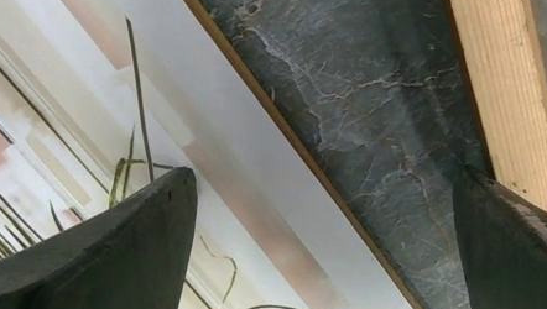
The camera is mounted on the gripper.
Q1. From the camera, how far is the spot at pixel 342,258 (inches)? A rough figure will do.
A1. The camera is 6 in from the spot at pixel 342,258.

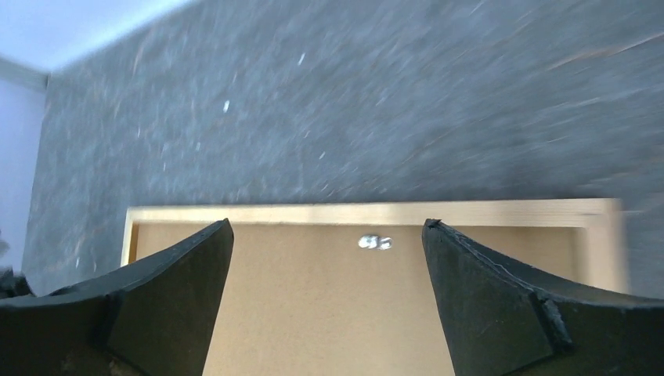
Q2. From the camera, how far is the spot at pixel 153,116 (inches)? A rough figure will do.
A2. The camera is 16 in from the spot at pixel 153,116.

